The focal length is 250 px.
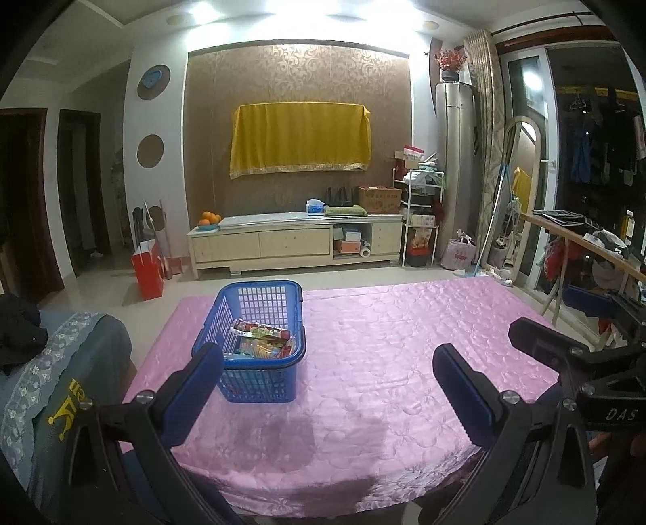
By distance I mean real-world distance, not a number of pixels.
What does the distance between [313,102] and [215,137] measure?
0.86 m

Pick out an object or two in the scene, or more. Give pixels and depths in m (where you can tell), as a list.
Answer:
- blue basket [259, 289]: 0.540 m
- pink-covered desk [384, 364]: 0.475 m
- snacks [263, 341]

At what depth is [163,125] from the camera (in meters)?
1.52

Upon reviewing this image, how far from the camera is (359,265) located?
2020 millimetres

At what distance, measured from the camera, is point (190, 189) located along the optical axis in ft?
6.08

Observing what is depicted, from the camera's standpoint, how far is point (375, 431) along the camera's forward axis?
0.33 metres

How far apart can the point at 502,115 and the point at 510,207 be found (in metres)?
1.06

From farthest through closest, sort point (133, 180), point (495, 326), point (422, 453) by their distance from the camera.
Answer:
point (133, 180) → point (495, 326) → point (422, 453)

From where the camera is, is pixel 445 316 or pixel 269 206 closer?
pixel 445 316

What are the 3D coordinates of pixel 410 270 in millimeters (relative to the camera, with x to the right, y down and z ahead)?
(679, 0, 1935)

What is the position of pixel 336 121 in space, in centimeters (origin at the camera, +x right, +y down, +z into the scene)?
(8.1, -122.1, 176.4)

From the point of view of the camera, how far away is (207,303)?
680 mm

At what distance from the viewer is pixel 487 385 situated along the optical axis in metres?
0.07

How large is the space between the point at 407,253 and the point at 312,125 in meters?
1.32

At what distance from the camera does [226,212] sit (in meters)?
1.99

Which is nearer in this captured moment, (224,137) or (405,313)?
(405,313)

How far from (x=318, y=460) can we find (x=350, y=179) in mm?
2065

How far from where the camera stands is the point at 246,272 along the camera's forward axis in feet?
6.17
